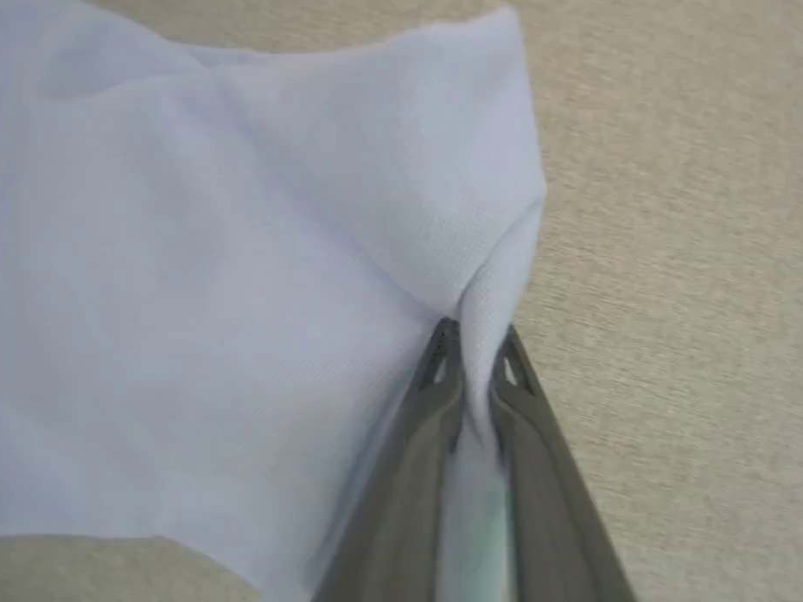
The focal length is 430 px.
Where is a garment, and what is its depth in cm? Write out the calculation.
Pixel: (211, 218)
Edge pixels: (199, 550), (226, 50)
Apparent size = sqrt((226 - 199)^2 + (550 - 50)^2) = 501 px
Actual size ≈ 17.1 cm
Depth = focal length * actual size / apparent size = 430 * 17.1 / 501 = 14.7 cm
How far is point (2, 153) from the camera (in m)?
0.140
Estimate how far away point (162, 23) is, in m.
0.154
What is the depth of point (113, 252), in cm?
13.8
